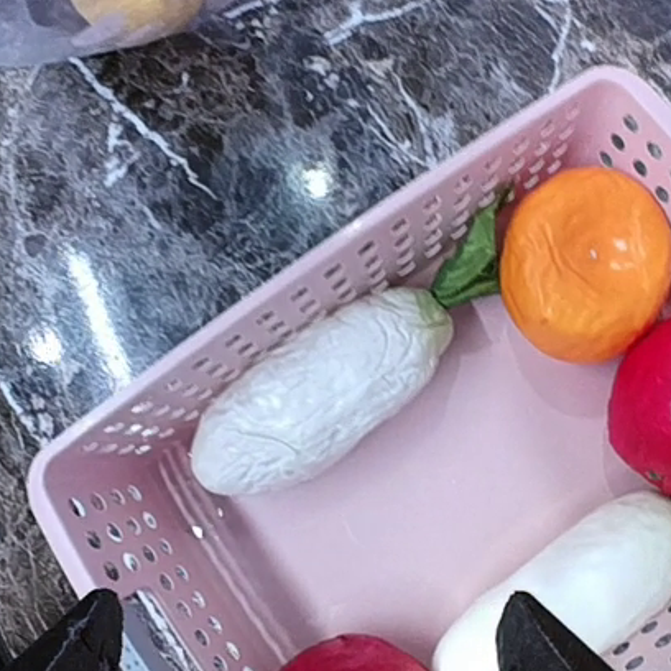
<question>Which side edge of the frame is the orange ball farthest from: left or right?</question>
<answer>left</answer>
<question>Going sideways from the right border of the picture to the white radish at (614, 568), would the path cross the green leaf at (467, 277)'s horizontal position?</question>
<answer>no</answer>
<question>If the green leaf were knocked directly away from the orange ball, would it slide toward the left or right edge of the picture?</question>
<answer>left</answer>
<question>To line up the gripper with the white radish, which way, left or right, should the gripper be moved in the camera's view?</question>
<answer>right</answer>
